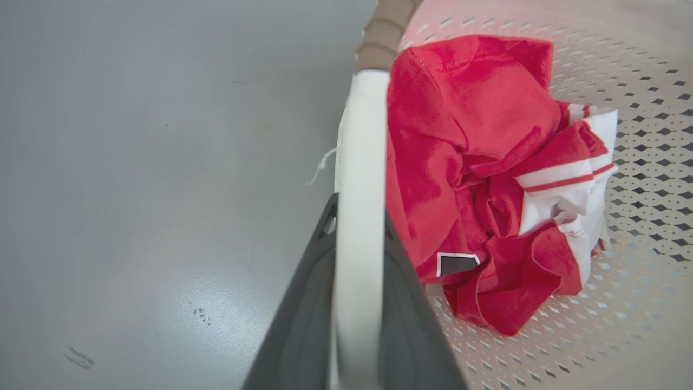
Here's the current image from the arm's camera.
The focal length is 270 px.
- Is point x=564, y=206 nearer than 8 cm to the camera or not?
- no
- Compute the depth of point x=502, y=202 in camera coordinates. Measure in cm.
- 18.2 cm
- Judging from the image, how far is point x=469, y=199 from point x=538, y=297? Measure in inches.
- 3.3 in
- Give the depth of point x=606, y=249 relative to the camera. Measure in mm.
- 219 mm
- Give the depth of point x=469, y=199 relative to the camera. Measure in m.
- 0.195 m
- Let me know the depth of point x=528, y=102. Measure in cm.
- 15.1 cm
